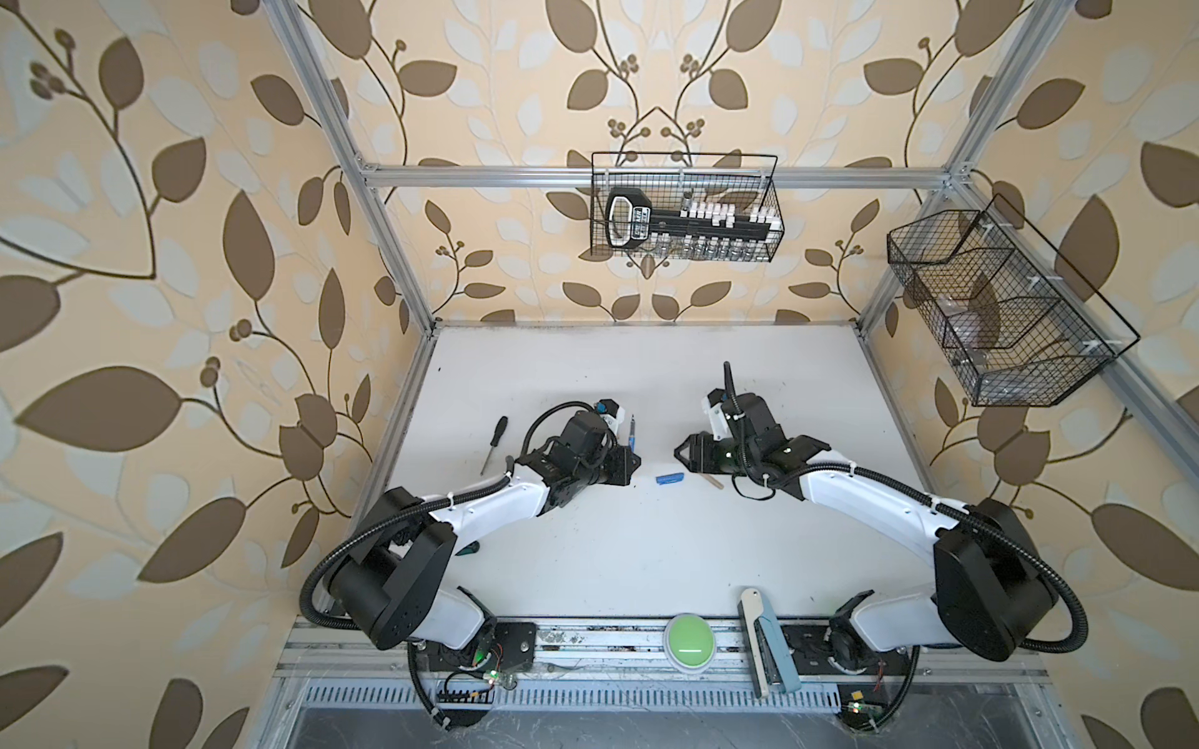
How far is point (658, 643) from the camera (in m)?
0.760
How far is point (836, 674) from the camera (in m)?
0.722
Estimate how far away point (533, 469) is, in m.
0.631
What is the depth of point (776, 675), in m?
0.703
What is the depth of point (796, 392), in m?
1.087
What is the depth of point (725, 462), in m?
0.742
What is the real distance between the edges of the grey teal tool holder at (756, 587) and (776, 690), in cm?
14.3
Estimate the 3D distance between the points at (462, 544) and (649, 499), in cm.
49.7
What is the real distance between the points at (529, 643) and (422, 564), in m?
0.414
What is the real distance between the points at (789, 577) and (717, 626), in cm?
16.2
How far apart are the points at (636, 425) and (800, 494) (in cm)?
34.0
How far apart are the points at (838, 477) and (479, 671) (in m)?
0.619
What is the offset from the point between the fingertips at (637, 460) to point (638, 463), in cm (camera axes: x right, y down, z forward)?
0.1, 0.3, -1.4
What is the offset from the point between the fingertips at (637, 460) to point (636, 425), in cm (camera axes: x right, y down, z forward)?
-0.4, -6.6, 0.1
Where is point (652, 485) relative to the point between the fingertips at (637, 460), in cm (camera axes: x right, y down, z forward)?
3.2, 6.5, 6.4
